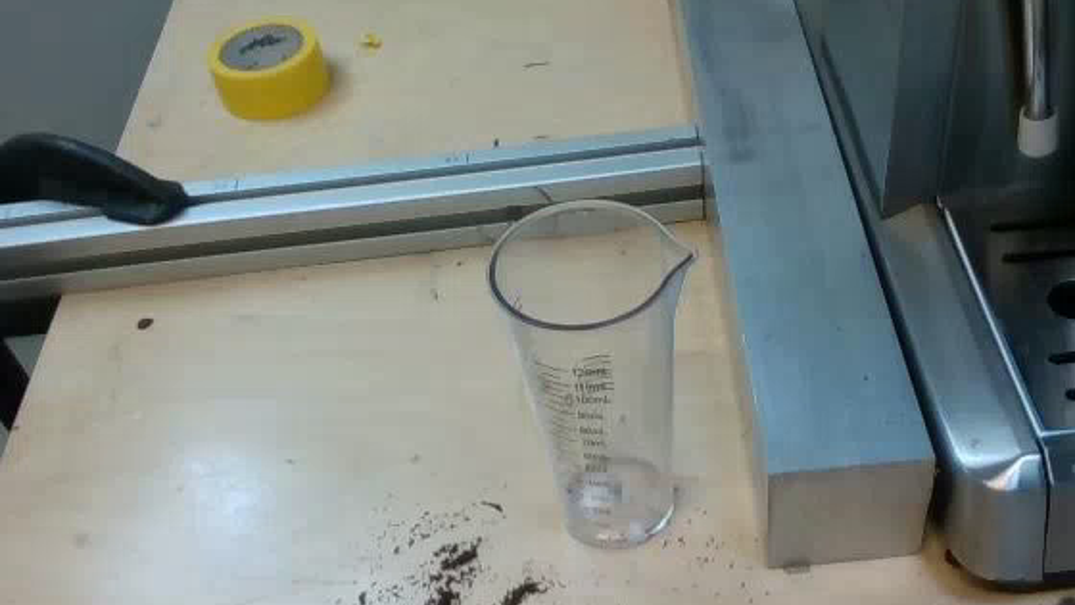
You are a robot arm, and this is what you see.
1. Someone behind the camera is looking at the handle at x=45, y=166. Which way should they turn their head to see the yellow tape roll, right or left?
right
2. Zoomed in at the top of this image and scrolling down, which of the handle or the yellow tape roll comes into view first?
the yellow tape roll
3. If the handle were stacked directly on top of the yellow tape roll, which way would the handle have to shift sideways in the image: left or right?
right
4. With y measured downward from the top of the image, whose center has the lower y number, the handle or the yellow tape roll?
the yellow tape roll
